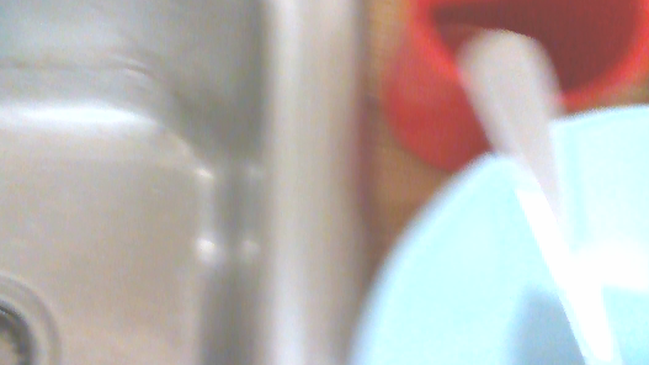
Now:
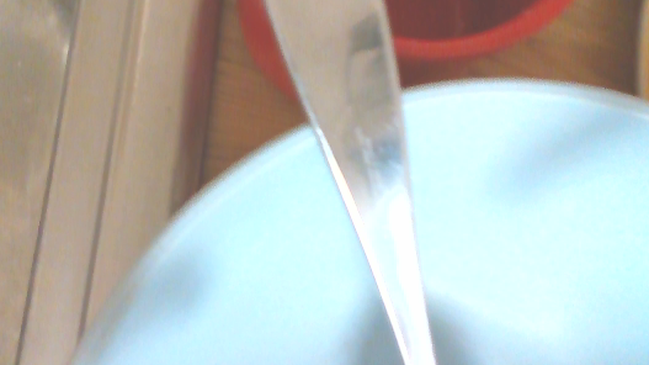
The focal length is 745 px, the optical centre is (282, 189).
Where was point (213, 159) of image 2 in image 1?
[382, 217]
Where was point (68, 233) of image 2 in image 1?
[294, 281]
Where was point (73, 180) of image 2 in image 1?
[290, 242]
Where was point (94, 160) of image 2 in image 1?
[302, 226]
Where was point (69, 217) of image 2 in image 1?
[292, 269]
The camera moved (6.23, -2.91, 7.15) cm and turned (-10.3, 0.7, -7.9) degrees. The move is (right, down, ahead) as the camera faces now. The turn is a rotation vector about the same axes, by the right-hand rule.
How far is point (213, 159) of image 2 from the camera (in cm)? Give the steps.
Match in image 1: (382, 217)
Lens distortion: small
Corrected for the turn = (382, 217) rotated by (10.3, -0.7, 7.9) degrees = (378, 96)
Parallax in x = 378 - 213 = 165 px
Pixels from centre = 378 - 282 = 96 px
Depth = (focal length · move right - pixels from centre · move ahead) / parallax = (745 · 6.23 - 96 · 7.15) / 165 = (4641.35 - 686.4) / 165 = 3954.95 / 165 = 24.0 cm
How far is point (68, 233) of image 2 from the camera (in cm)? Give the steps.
Match in image 1: (294, 281)
Lens distortion: small
Corrected for the turn = (294, 281) rotated by (10.3, -0.7, 7.9) degrees = (281, 147)
Parallax in x = 281 - 68 = 213 px
Pixels from centre = 281 - 282 = -1 px
Depth = (focal length · move right - pixels from centre · move ahead) / parallax = (745 · 6.23 - (-1) · 7.15) / 213 = (4641.35 - (-7.15)) / 213 = 4648.5 / 213 = 21.8 cm
